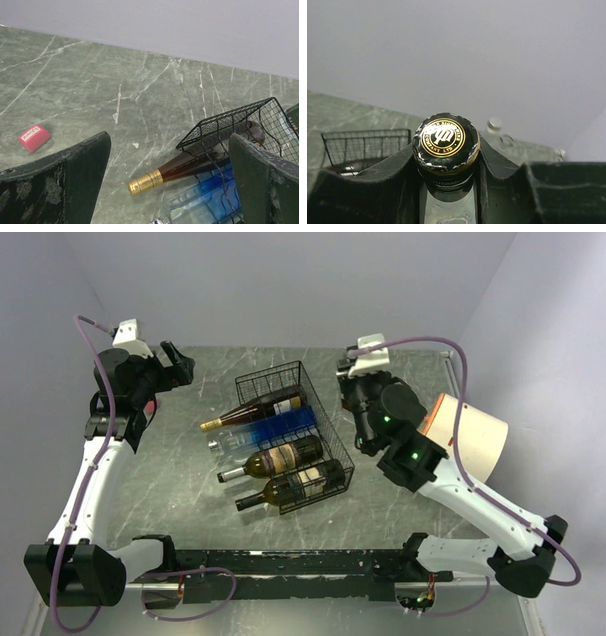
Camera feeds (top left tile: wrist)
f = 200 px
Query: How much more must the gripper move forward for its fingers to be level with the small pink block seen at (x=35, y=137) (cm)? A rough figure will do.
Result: Looks like 10 centimeters.
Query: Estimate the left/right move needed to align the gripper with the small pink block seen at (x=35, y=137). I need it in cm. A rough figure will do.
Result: Best guess: 24 centimeters left.
